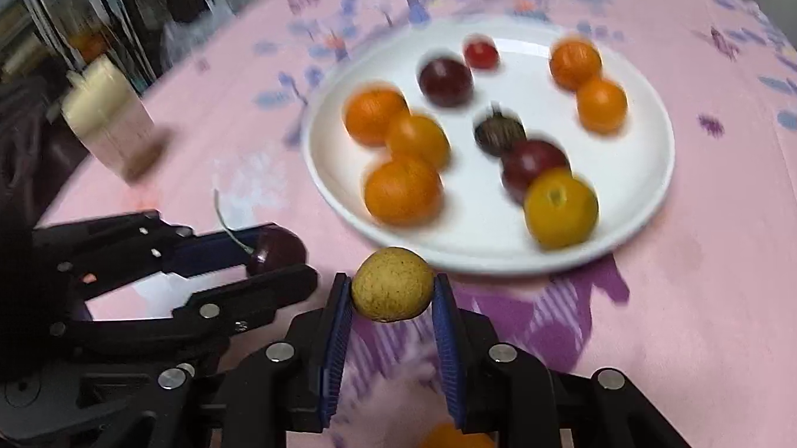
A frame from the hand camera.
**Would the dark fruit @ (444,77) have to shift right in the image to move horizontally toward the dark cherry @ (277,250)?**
no

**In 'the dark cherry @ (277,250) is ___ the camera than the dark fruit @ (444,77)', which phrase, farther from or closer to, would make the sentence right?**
closer to

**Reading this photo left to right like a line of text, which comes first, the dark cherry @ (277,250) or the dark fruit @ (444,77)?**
the dark cherry

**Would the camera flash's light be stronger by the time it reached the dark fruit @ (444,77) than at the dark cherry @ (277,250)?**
no

